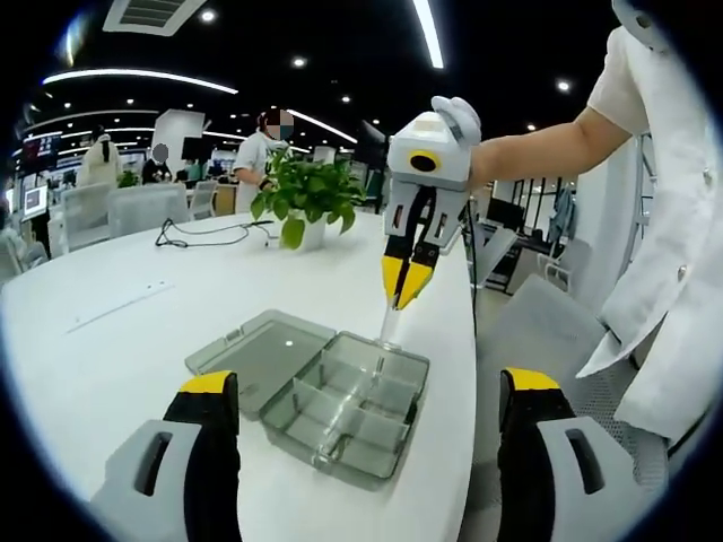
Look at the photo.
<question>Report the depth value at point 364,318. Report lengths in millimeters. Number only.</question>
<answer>411</answer>
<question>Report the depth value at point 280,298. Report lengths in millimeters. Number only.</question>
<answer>425</answer>
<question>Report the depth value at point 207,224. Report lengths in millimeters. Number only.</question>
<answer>886</answer>
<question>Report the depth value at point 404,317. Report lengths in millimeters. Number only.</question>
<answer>437</answer>
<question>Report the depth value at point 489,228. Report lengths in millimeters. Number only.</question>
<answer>3054</answer>
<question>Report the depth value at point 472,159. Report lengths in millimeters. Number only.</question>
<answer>226</answer>
